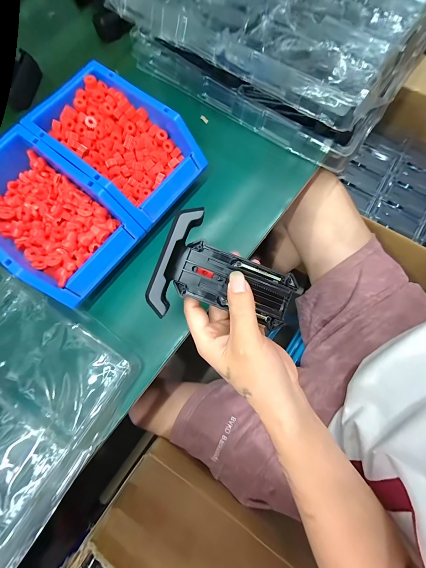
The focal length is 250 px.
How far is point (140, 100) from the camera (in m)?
0.277
